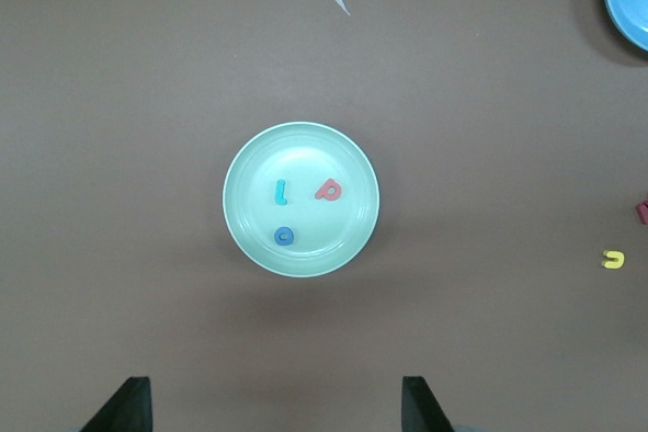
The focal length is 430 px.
In the wrist camera's image, what's the vertical gap between the green plate @ [299, 186] and the gripper's pointing direction in m?
Up: 0.077 m

Along the gripper's pointing direction, would the green plate @ [299, 186] lie beyond a 1 m advance?
No

Which direction and how far sideways to align the fingertips with the green plate @ [299, 186] in m?
Right: 0.003 m

